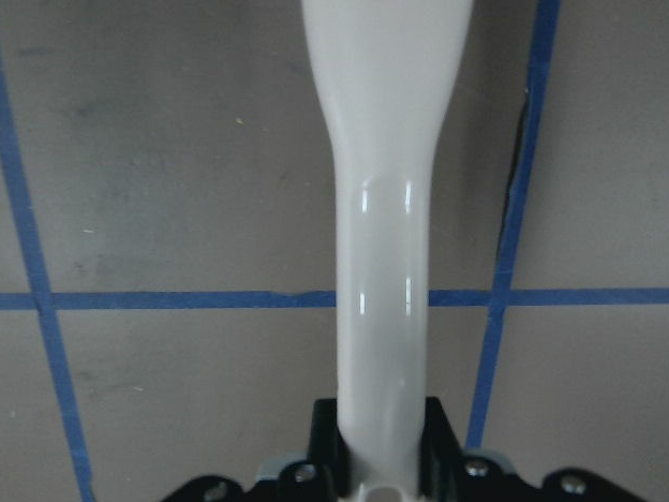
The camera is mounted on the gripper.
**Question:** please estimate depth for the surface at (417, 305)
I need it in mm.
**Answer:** The camera is 130mm from the surface at (417, 305).

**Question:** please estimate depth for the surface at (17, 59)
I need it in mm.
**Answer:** The camera is 210mm from the surface at (17, 59).

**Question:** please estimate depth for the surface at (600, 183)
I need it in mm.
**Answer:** The camera is 241mm from the surface at (600, 183).

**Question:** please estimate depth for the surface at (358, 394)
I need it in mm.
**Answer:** The camera is 131mm from the surface at (358, 394).

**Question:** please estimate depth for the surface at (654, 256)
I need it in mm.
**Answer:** The camera is 259mm from the surface at (654, 256).

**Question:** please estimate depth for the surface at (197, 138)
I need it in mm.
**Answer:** The camera is 226mm from the surface at (197, 138).

